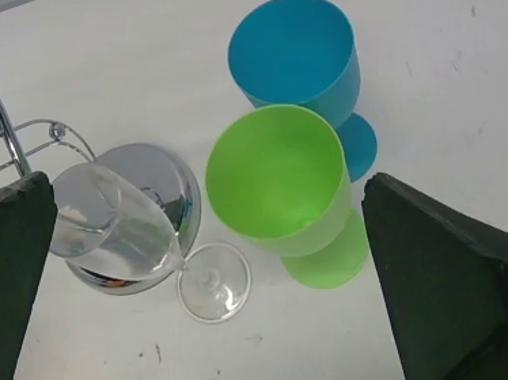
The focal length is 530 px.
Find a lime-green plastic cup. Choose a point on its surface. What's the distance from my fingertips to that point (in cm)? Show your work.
Where the fingertips would meet: pixel (208, 187), depth ≈ 14.9 cm
Lime-green plastic cup: pixel (276, 171), depth ≈ 35.4 cm
Ahead = object depth − fingertip depth = 35.4 − 14.9 = 20.5 cm
Right of the fingertips ≈ 4.3 cm
Down from the fingertips ≈ 1.4 cm
Total distance = √(ahead² + right² + down²) = √(20.5² + 4.3² + 1.4²) = 21.0 cm
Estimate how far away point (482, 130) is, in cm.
43.3
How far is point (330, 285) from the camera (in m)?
0.420
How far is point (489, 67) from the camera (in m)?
0.456
